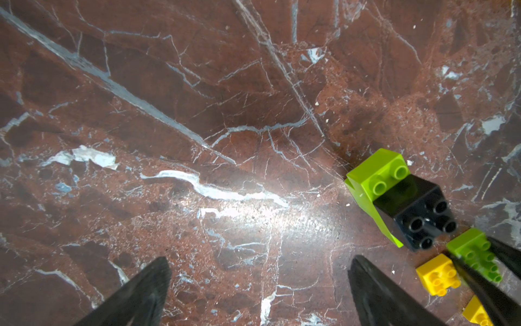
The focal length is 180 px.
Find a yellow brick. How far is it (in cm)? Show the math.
Location: (437, 272)
Edges: (429, 260), (446, 288)
Apparent size = √((446 - 429)² + (288 - 260)²) = 33 px
True size ≈ 3.4 cm
Depth = focal length × true size / apparent size = 180 × 3.4 / 33 = 18.5 cm
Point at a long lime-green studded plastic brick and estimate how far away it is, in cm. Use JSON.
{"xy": [382, 170], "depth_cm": 12.2}
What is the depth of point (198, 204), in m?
0.160
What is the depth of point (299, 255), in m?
0.182
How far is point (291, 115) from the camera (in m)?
0.147
